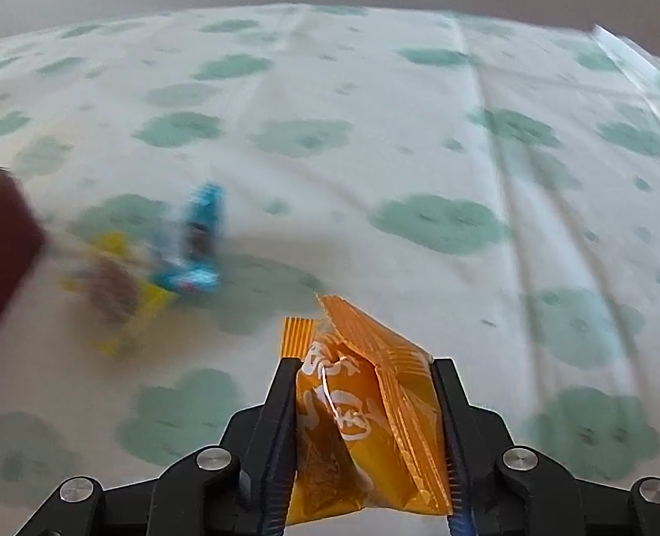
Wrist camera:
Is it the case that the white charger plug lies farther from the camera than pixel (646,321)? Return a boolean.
I don't see a white charger plug.
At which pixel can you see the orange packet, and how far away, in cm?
(369,418), 9 cm
